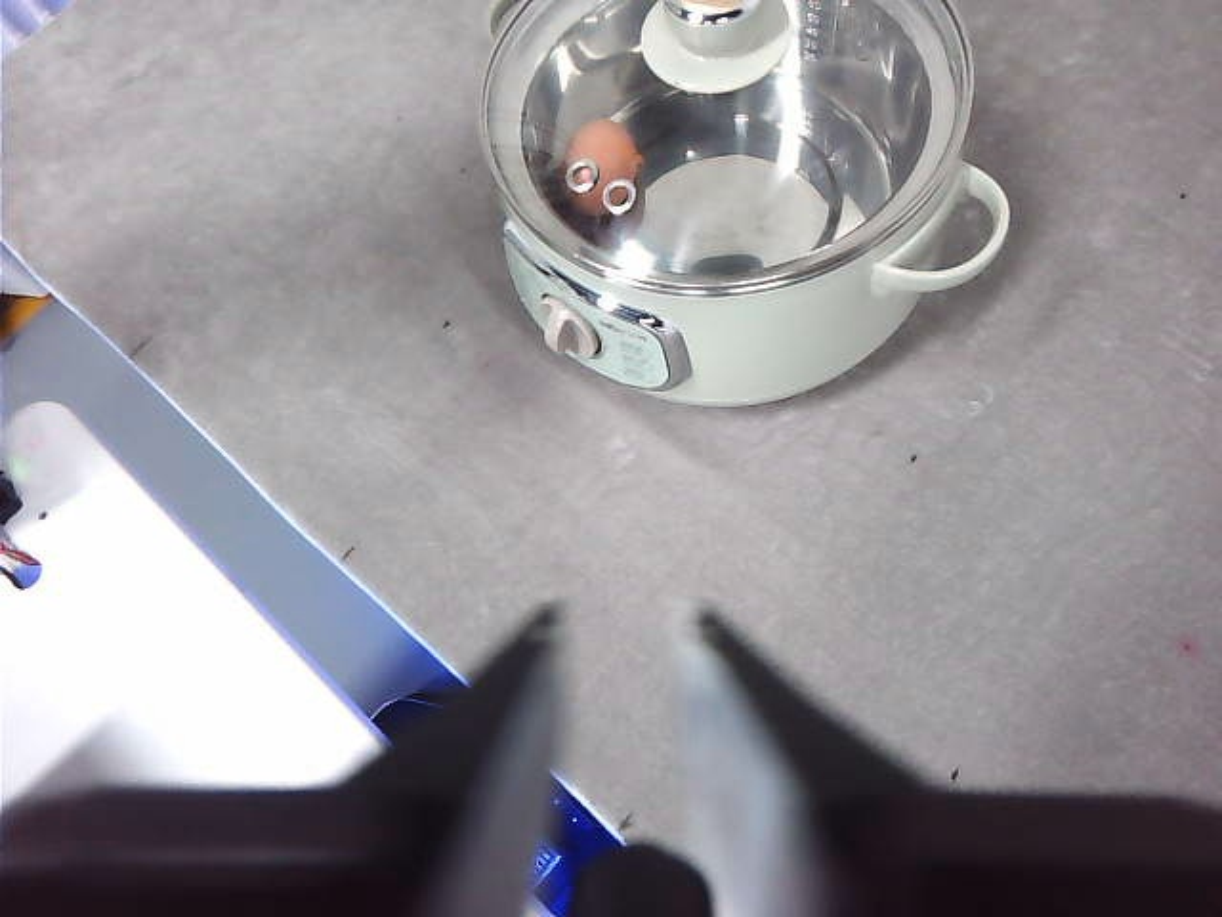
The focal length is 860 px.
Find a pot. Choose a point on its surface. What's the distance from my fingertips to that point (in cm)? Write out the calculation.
Where the fingertips would meet: at (625, 621), depth ~ 13.4 cm
Pot: at (745, 325), depth ~ 40.4 cm
Ahead = object depth - fingertip depth = 40.4 - 13.4 = 27.0 cm
Right of the fingertips ~ 5.6 cm
Down from the fingertips ~ -8.7 cm
Straight-line distance = sqrt(ahead**2 + right**2 + down**2) = sqrt(27.0**2 + 5.6**2 + (-8.7)**2) = 28.9 cm
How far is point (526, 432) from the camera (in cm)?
52.0
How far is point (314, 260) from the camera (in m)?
0.59
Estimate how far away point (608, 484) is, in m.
0.50
